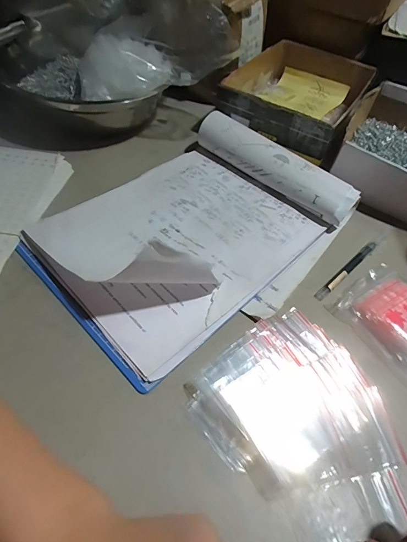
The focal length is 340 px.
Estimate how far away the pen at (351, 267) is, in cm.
37.9
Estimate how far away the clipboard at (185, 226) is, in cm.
35.2
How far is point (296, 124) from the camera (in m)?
0.51
